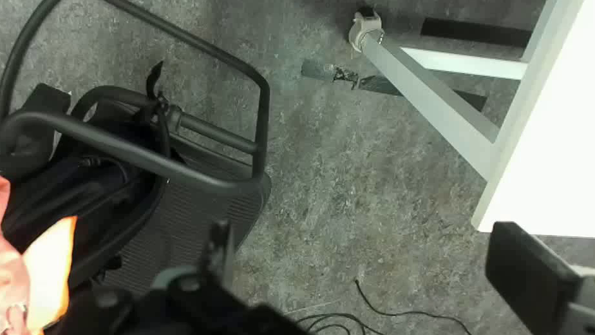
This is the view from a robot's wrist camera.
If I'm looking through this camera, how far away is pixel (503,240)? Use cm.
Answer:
15.2 cm
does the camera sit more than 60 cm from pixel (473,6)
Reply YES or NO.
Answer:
YES
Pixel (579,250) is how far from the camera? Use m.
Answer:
1.861 m
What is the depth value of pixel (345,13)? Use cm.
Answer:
131.0 cm
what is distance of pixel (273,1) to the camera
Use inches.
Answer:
49.8 in
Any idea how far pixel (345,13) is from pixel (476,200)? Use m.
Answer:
0.819 m
